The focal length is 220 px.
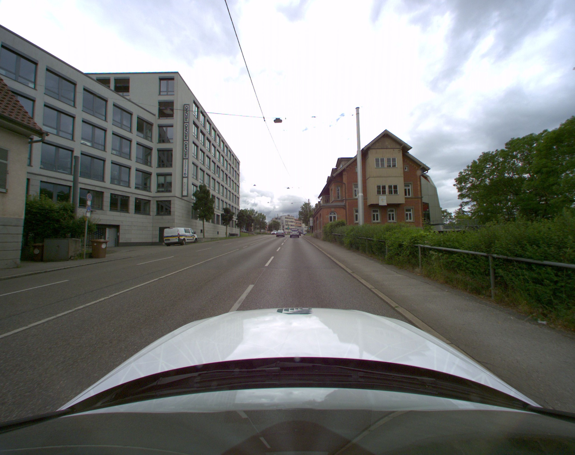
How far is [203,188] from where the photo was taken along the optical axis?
3304 centimetres

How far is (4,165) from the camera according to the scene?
8.74 metres

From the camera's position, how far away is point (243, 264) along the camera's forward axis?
928 cm

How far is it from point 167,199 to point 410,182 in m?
32.7

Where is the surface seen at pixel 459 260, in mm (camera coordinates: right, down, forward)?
(4020, 819, 5157)

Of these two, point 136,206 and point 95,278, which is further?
point 136,206

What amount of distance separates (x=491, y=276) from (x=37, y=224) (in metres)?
19.9

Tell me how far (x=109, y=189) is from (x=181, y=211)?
8.32m

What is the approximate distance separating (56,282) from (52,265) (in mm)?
4847

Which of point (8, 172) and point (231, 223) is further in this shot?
point (231, 223)

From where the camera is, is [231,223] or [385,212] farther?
[231,223]

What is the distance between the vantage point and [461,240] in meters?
5.35

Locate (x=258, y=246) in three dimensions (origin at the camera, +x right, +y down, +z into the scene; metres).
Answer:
(-2.85, 1.76, 18.52)

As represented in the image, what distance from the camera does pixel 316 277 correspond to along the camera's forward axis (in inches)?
268

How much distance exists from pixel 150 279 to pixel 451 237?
875cm

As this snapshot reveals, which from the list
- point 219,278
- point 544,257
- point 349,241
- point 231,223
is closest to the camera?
point 544,257

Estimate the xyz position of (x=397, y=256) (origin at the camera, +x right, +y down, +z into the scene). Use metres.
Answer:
(3.83, 1.08, 7.76)

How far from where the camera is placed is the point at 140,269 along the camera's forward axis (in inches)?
331

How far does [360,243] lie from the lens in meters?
12.4

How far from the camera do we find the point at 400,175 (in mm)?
27565

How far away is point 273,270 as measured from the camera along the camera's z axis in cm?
783

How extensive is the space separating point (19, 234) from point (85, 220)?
10.7 feet

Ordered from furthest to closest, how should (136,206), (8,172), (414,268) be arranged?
(136,206) → (8,172) → (414,268)
